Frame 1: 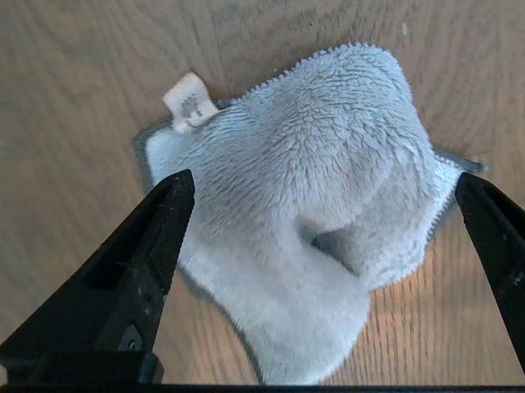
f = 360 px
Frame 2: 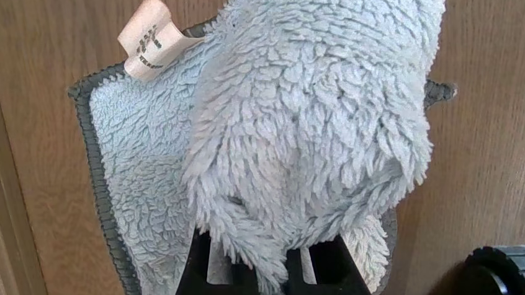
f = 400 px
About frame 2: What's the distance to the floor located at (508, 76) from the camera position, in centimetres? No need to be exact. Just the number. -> 48
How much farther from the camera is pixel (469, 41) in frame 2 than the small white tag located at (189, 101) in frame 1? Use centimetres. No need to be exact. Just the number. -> 30
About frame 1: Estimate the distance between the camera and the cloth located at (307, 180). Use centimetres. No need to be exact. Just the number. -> 14
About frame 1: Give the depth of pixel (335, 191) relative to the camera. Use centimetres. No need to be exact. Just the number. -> 13
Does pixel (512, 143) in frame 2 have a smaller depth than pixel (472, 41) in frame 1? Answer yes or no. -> no
